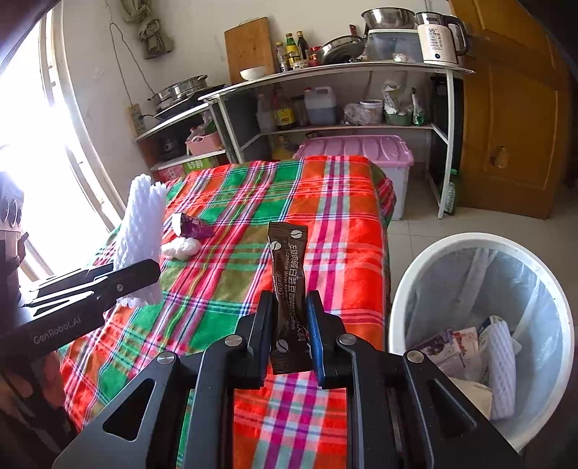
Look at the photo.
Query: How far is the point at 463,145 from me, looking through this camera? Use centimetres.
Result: About 72.3 centimeters
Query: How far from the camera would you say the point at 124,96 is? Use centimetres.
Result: About 89.6 centimeters
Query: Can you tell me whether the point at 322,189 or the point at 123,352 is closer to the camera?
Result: The point at 123,352
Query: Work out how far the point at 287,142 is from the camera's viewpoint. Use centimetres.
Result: About 124.4 centimeters
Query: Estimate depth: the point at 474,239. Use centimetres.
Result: About 19.2 centimeters
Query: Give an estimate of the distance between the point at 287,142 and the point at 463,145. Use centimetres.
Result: About 98.5 centimeters
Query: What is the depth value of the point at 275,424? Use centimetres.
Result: About 12.1 centimeters
